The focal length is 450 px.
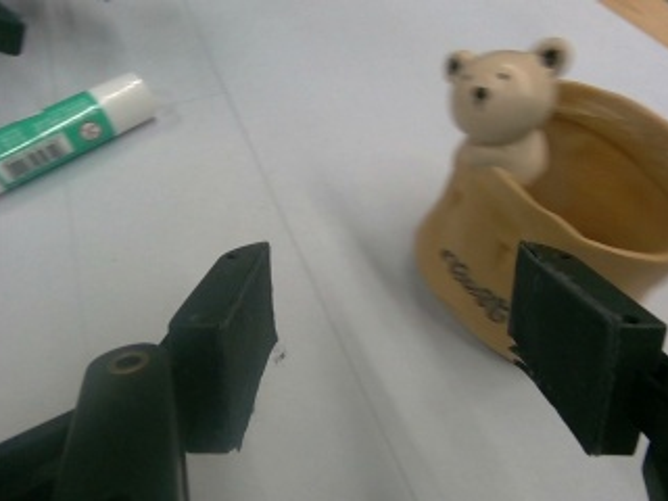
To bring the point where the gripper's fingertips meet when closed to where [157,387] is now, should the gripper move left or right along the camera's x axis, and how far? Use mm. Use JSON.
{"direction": "left", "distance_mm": 37}

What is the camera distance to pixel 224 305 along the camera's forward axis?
76 mm

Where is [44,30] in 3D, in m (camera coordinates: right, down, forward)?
(-0.190, -0.145, 0.303)

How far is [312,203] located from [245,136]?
0.061 metres

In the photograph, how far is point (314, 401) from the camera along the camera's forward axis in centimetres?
16.2

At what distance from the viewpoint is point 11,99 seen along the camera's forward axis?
0.263 meters

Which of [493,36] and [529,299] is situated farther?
[493,36]

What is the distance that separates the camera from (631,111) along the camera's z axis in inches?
5.86

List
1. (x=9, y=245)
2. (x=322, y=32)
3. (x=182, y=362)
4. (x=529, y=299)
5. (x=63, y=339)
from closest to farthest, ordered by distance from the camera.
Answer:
1. (x=182, y=362)
2. (x=529, y=299)
3. (x=63, y=339)
4. (x=9, y=245)
5. (x=322, y=32)

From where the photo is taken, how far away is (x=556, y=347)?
0.083 m

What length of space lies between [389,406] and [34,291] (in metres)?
0.152

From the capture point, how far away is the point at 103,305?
0.616 feet

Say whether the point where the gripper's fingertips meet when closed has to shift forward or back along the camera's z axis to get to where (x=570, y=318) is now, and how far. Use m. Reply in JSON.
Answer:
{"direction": "back", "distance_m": 0.034}

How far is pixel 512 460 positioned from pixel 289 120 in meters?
0.197

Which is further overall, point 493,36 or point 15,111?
point 493,36

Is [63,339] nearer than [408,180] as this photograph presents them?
Yes

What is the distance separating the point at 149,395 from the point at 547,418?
146 millimetres

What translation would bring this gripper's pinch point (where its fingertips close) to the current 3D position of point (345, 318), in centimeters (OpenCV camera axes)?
(-0.9, 1.9, 7.0)

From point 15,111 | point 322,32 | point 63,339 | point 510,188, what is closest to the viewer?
point 510,188

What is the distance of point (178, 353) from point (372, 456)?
103 mm

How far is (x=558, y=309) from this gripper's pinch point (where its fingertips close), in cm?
4.1

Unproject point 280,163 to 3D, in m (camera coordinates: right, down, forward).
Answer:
(-0.027, -0.045, 0.235)

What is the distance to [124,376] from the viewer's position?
6.4cm

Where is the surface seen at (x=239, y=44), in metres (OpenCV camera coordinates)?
(-0.062, -0.134, 0.297)

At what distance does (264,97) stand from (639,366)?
9.55 inches

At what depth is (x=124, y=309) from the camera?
0.613 ft

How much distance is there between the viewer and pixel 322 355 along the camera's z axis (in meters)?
0.172
